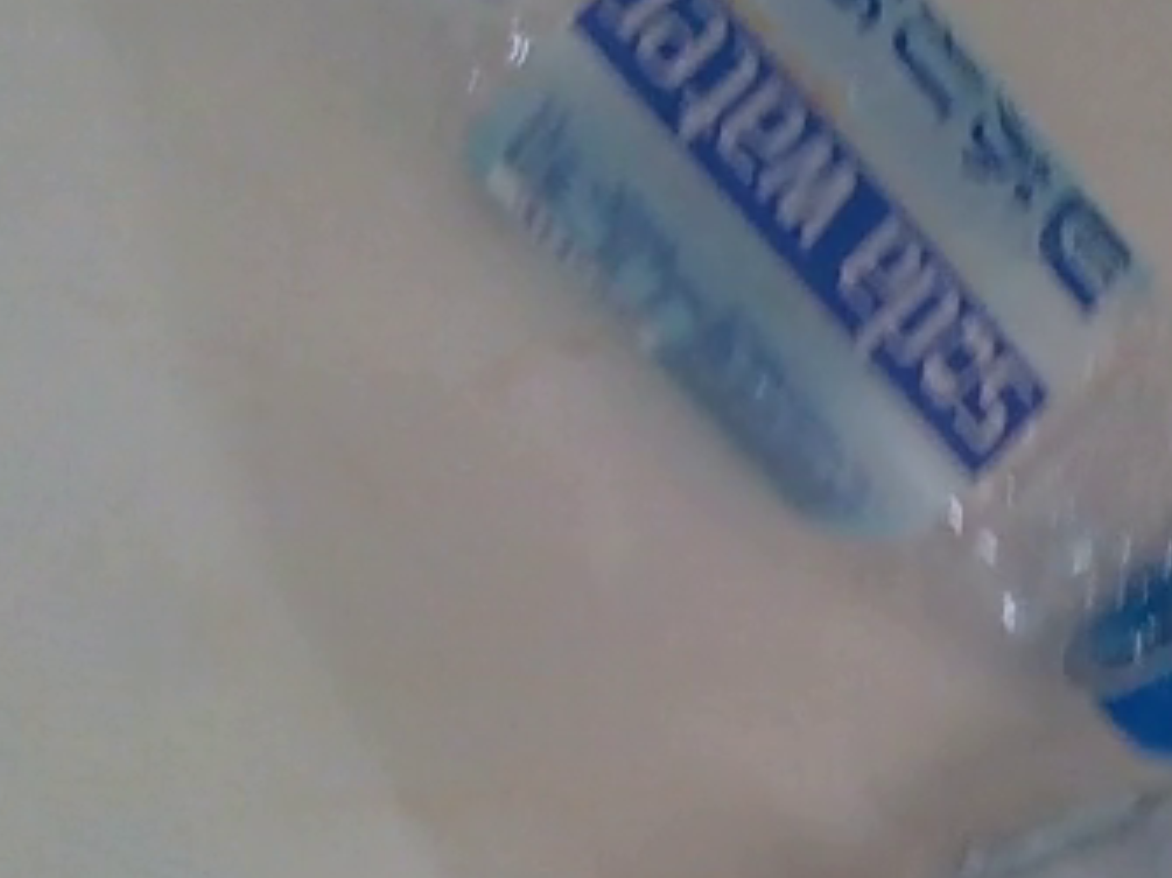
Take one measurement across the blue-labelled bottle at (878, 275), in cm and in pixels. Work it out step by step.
Real size ~ 6.0 cm
Opposite edges: (710, 423), (1042, 133)
Size in pixels = sqrt((1042 - 710)**2 + (423 - 133)**2) = 441 px
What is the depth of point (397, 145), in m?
0.207
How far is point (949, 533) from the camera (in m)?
0.182
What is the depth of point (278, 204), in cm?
20.3
